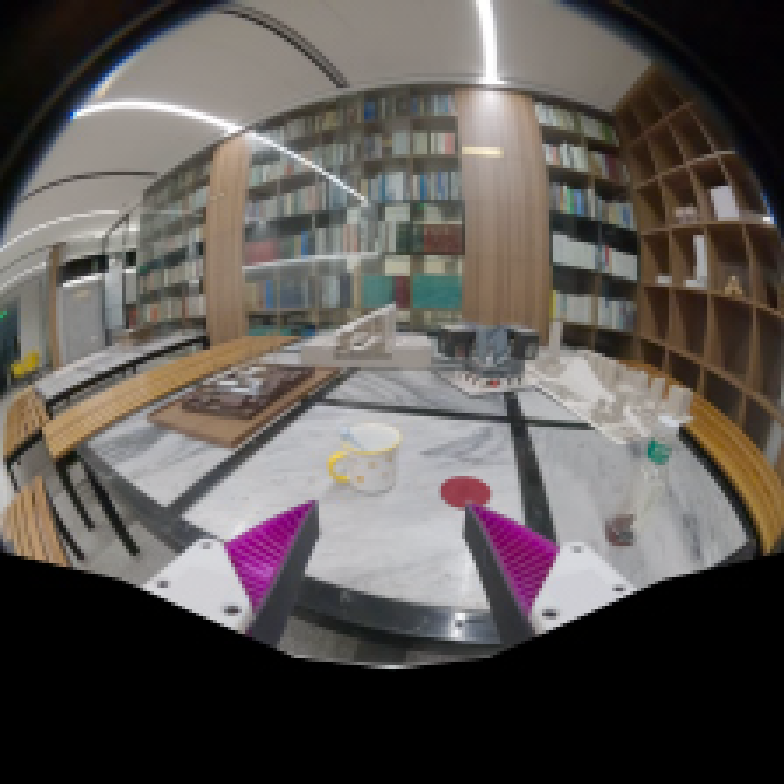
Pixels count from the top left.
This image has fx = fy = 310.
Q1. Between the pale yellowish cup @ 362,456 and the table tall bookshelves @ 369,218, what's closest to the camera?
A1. The pale yellowish cup

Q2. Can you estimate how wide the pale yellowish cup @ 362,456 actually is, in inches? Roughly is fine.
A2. About 4 in

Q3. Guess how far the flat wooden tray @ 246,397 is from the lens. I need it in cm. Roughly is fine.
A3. About 77 cm

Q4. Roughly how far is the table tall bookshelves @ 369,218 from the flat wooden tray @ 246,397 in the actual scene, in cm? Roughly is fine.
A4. About 223 cm

